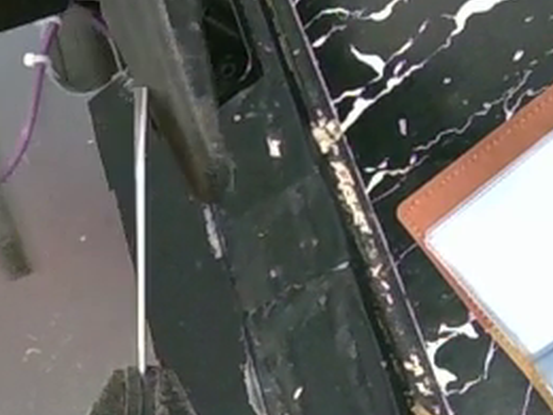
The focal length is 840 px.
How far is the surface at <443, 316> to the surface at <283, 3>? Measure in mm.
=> ~182 millimetres
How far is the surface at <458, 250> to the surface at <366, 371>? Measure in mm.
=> ~80 millimetres
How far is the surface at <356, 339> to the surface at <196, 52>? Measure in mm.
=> ~245 millimetres
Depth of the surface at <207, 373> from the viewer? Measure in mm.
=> Around 411 millimetres.
